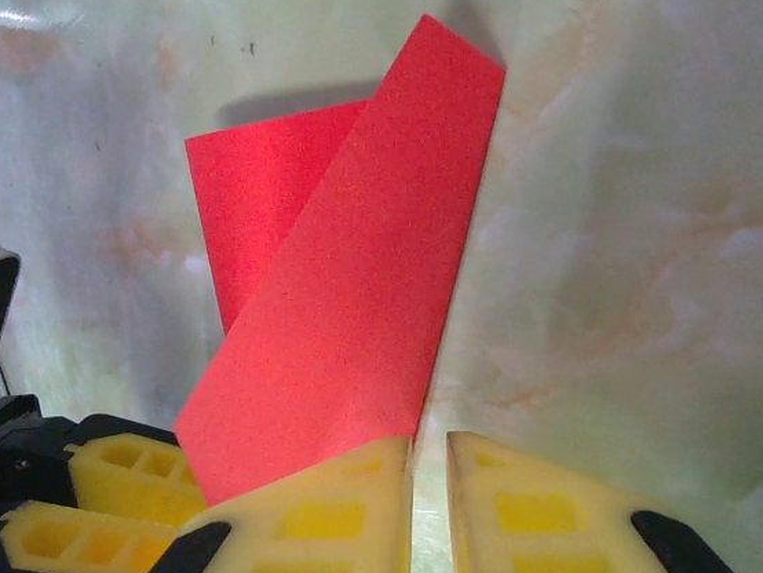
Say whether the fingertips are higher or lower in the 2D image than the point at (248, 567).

The fingertips are higher in the 2D image.

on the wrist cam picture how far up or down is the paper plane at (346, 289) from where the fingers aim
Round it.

Up by 1 inch.

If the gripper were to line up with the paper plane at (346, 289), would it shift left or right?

Left.

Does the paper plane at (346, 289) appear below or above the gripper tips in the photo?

In the photo, the paper plane at (346, 289) is above the gripper tips.

